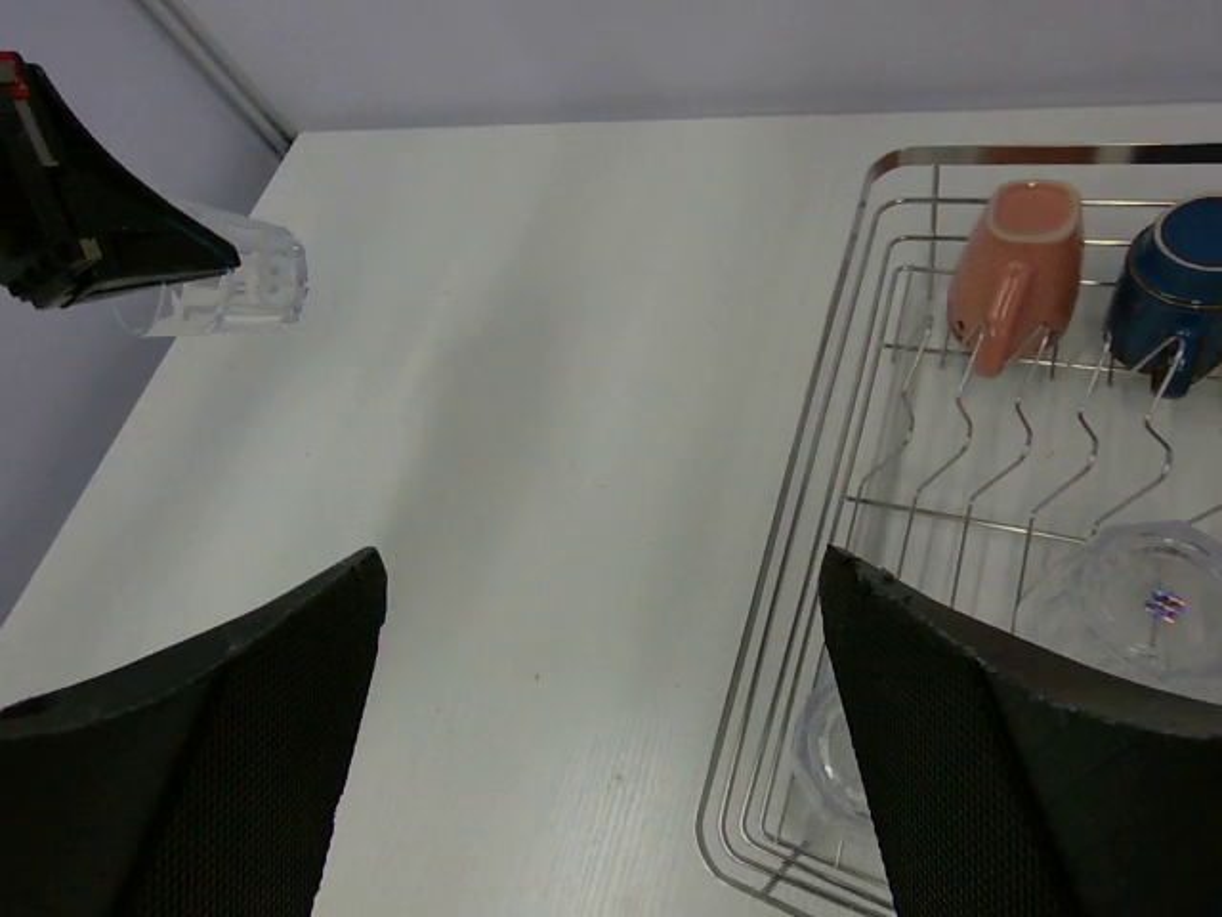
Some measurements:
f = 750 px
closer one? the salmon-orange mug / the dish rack That would be the salmon-orange mug.
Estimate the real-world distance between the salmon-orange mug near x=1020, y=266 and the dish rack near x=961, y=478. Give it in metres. Roughly 0.129 m in a straight line.
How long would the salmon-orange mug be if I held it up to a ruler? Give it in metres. About 0.090 m, I think.
